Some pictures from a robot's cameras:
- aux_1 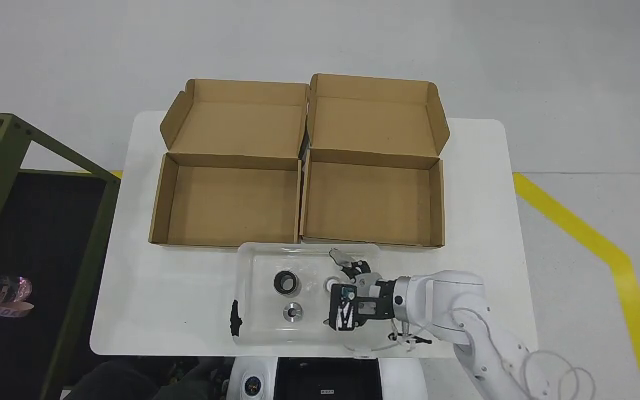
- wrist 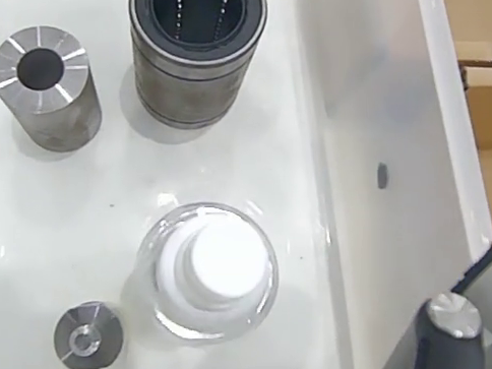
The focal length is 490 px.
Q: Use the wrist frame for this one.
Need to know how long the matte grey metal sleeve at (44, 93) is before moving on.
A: 5.7cm
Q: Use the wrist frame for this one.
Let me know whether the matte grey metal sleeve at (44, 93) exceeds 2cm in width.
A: yes
